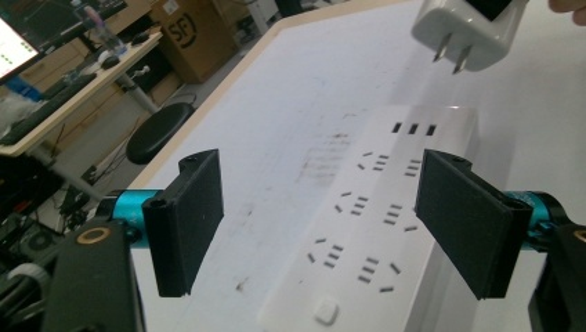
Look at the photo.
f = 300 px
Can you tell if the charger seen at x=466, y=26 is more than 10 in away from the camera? nope
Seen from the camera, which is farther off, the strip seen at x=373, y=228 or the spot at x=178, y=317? The spot at x=178, y=317 sits farther back.
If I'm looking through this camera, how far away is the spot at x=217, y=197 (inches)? Somewhere near 4.2 in.
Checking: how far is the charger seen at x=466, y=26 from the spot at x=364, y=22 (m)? I get 0.361 m.
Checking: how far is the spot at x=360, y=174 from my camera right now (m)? Depth: 0.238 m.
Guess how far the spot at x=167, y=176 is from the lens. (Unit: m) Approximately 0.417 m.
